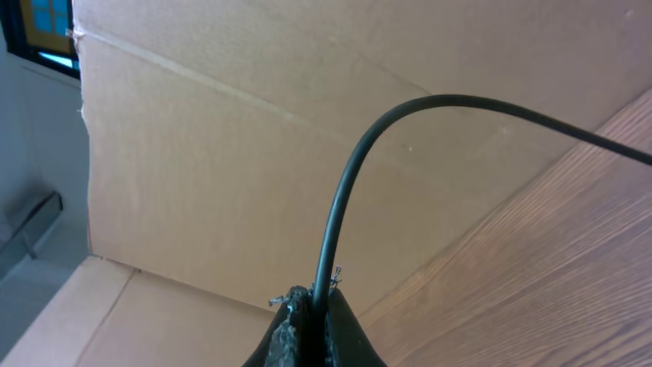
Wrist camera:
Can you see whether the spot at pixel (54, 103) or the spot at pixel (339, 61) is farther from the camera?
spot at pixel (54, 103)
Can you tell if the spot at pixel (557, 42) is more than 300 mm away from the camera? Reply YES or NO.
YES
Depth-wise, how much farther is the spot at pixel (223, 306) than the spot at pixel (392, 103) in millimeters? Number only.
542
Distance of the spot at pixel (76, 254) from camera < 6000 mm? Reply YES or NO.
YES
What's the distance from my viewpoint to the spot at pixel (400, 346) in millimeters? Number only.
746
